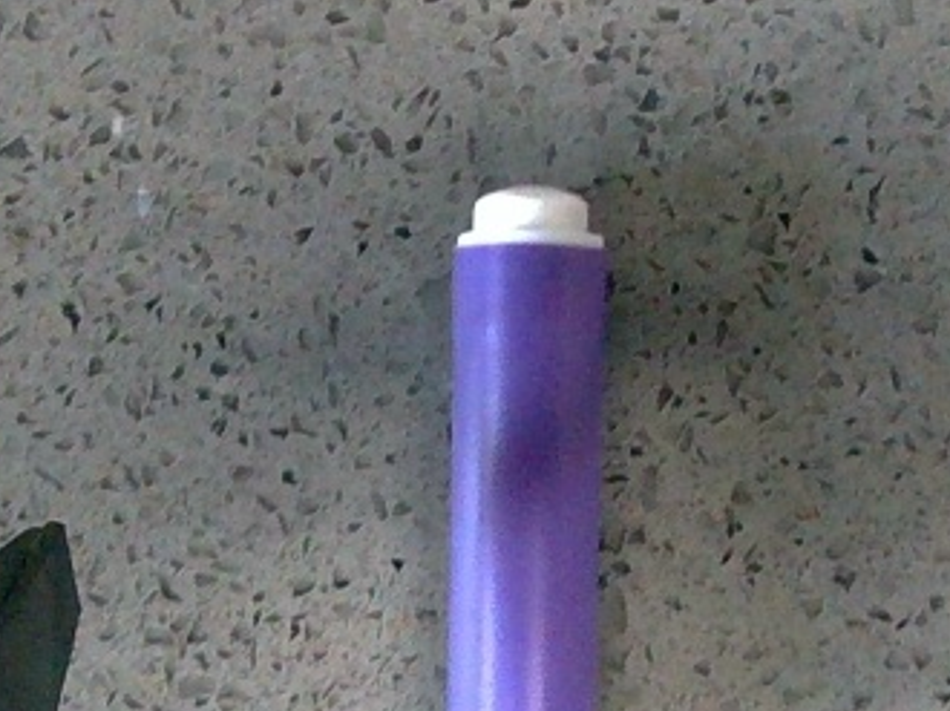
Estimate the straight-line distance from the gripper tips to the purple pen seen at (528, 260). In metres, please. Answer in JSON. Answer: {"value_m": 0.032}
